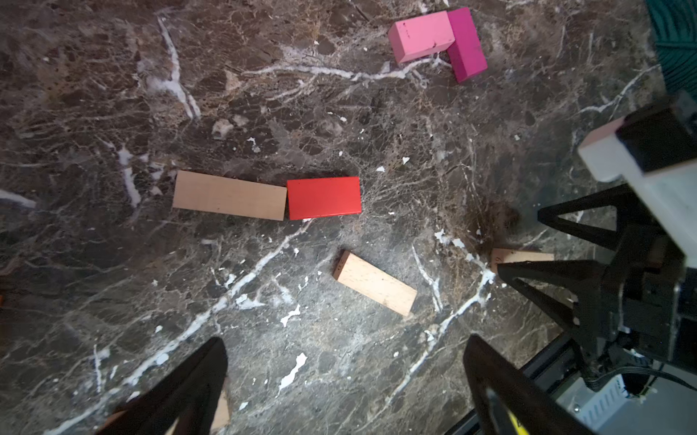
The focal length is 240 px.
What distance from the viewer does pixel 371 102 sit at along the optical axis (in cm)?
22.8

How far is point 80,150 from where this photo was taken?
0.164 metres

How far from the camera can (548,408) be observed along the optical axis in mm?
60

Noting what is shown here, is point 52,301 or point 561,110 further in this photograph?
point 561,110

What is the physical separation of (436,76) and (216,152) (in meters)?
0.220

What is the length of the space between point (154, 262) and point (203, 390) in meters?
0.131

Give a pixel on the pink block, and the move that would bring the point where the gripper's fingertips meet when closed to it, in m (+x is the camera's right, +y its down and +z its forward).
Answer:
(420, 35), offset (0.073, -0.204, 0.131)

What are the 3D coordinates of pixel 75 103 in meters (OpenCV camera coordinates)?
(-0.179, -0.068, 0.164)

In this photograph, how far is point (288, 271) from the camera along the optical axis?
8.02 inches

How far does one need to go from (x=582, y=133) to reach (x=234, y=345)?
0.457 m

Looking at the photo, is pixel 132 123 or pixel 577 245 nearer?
pixel 132 123

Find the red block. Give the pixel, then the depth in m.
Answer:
(323, 197), 0.198 m

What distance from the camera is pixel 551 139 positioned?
11.70 inches

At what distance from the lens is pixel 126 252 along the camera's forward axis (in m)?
0.171

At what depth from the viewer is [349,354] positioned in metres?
0.218

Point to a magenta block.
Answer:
[467, 44]

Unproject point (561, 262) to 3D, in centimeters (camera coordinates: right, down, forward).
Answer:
(16.6, 3.6, 18.4)

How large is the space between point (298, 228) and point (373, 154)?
9.4 centimetres

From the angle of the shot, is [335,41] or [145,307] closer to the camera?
[145,307]

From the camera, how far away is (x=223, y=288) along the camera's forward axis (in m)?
0.189
